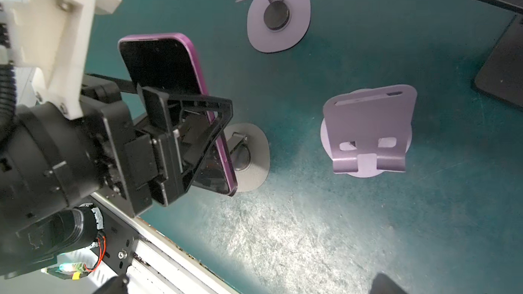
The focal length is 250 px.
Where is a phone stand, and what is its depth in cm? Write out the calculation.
Position in the image: (280, 11)
Endpoints: (246, 28), (310, 7)
Span in pixels = √((310 - 246)² + (28 - 7)²) = 67 px
Actual span ≈ 8.2 cm
Depth = focal length × actual span / span in pixels = 250 × 8.2 / 67 = 30.6 cm
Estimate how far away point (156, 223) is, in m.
0.378
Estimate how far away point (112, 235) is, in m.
0.402
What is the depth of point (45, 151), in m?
0.126
